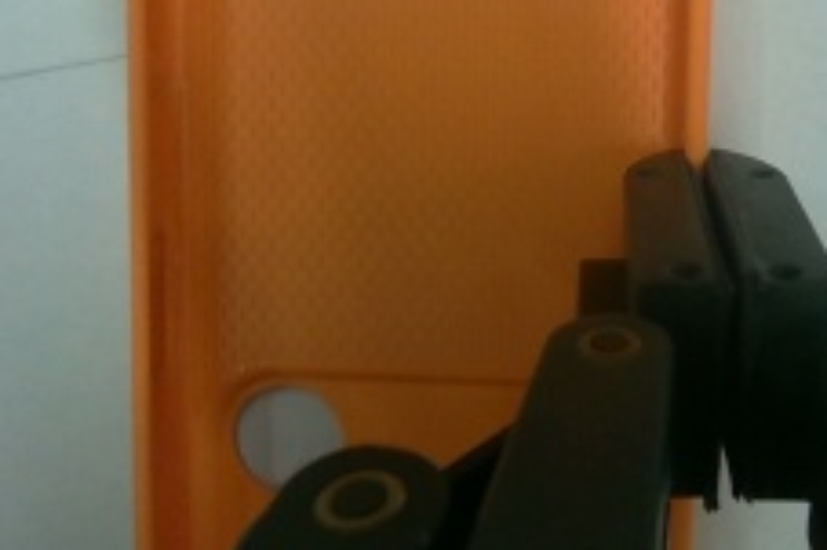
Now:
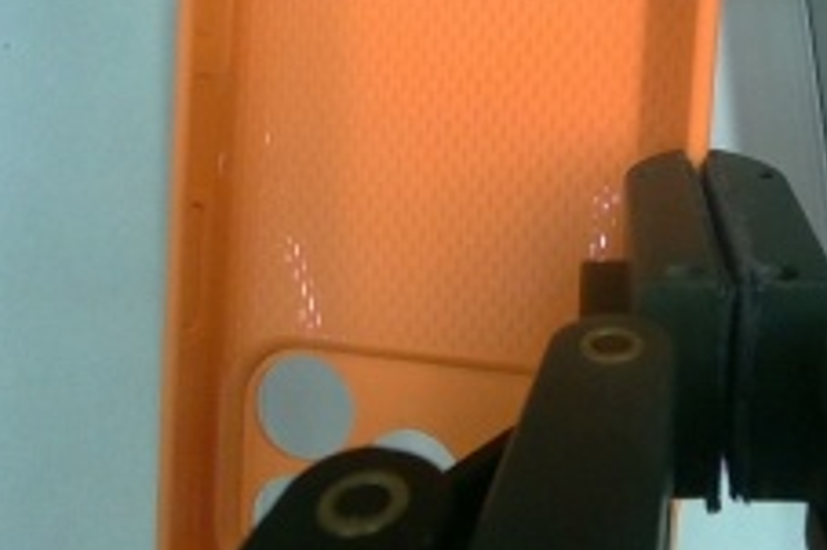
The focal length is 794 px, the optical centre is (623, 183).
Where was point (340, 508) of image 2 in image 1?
on the gripper
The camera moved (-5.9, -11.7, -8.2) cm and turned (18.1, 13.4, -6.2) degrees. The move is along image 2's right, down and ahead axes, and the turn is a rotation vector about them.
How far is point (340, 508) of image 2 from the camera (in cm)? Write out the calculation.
In image 1: it moves with the camera, so can't triangulate
Depth ≈ 5.7 cm
